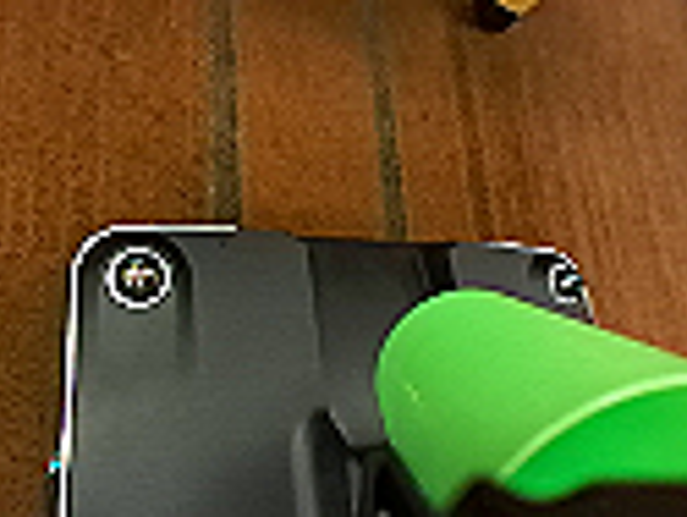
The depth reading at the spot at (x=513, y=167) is 107 centimeters.
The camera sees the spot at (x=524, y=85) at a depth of 113 centimeters.
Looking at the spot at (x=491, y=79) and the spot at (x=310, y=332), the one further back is the spot at (x=491, y=79).
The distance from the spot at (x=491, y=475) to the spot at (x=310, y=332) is 41 centimeters.
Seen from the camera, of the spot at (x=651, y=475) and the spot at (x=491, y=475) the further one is the spot at (x=651, y=475).
